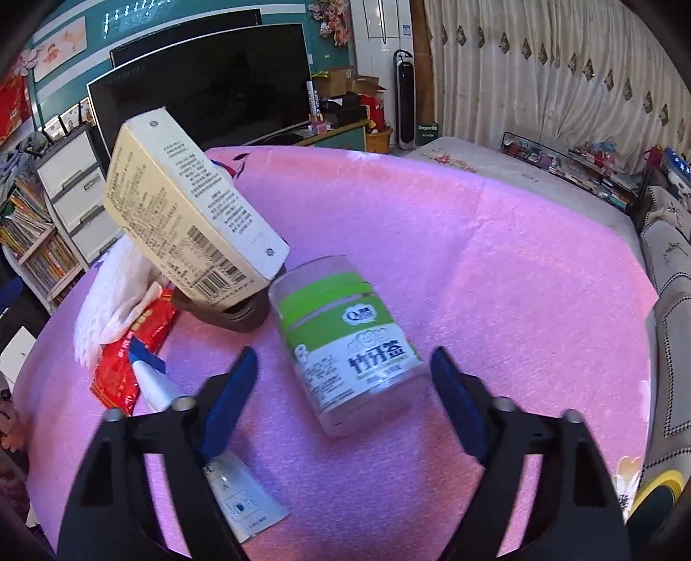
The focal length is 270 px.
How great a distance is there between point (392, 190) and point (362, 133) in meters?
1.919

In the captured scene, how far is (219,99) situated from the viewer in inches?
47.54

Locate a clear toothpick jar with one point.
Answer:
(346, 341)

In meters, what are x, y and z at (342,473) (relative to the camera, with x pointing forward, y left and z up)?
(0.102, 0.000, -0.090)

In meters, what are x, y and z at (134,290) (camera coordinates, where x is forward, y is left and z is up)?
(0.157, 0.159, -0.006)

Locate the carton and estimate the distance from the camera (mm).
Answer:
[194,216], 112 mm

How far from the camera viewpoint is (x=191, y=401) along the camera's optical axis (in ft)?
0.224

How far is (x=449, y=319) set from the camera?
6.00 inches

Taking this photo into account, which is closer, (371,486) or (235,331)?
(371,486)

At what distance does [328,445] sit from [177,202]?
14.0 cm

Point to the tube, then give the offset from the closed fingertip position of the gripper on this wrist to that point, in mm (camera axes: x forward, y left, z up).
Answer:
(229, 496), offset (-54, 48, -52)

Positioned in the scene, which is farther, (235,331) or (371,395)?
(235,331)

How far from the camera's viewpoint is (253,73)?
4.054ft

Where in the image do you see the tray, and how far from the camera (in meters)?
[233,315], 0.149 meters

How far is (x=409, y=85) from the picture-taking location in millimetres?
1675

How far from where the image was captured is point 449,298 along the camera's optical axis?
16.2cm

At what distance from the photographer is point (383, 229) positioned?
8.43 inches

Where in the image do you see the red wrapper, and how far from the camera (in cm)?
(125,364), 13.7 cm

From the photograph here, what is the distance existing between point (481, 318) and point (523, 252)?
0.077 meters

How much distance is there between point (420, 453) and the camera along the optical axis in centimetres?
10.4

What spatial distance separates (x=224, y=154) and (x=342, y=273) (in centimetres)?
36.9

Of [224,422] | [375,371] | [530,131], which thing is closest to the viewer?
[224,422]
